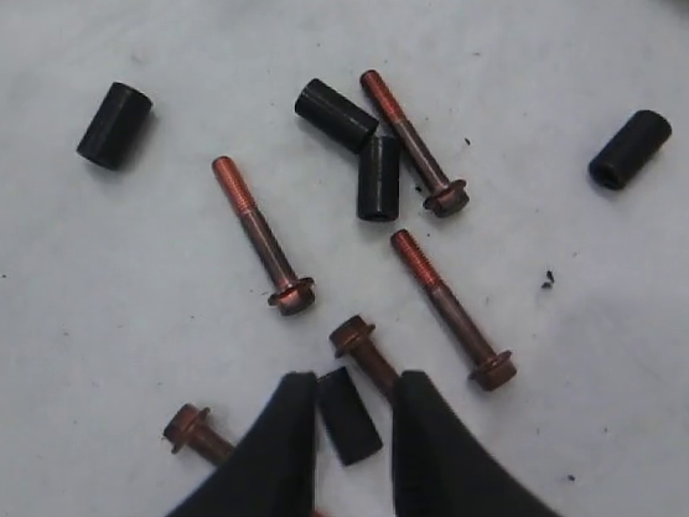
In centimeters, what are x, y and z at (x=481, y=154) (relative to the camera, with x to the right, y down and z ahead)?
(6.1, -4.6, 26.5)

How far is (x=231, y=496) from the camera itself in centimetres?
7.2

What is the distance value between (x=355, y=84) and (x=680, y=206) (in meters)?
0.15

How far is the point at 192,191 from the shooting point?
0.26 meters

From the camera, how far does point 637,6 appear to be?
0.905 ft

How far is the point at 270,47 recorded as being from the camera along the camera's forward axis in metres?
0.27

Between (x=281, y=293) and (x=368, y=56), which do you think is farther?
(x=368, y=56)

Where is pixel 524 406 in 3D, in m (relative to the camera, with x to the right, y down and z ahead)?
(0.074, 0.061, 0.253)

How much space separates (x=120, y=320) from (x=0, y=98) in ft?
0.36

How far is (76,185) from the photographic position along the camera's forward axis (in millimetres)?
258

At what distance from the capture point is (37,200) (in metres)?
0.26

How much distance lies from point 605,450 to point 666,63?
0.567ft

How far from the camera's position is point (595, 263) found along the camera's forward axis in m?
0.26

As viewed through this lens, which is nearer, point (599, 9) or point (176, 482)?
point (176, 482)

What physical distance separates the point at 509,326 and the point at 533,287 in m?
0.02

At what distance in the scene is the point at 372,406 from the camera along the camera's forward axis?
0.25m

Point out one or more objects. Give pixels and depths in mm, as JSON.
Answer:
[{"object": "bolts", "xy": [263, 236], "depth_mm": 245}, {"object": "sleeves", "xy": [113, 124], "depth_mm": 248}]
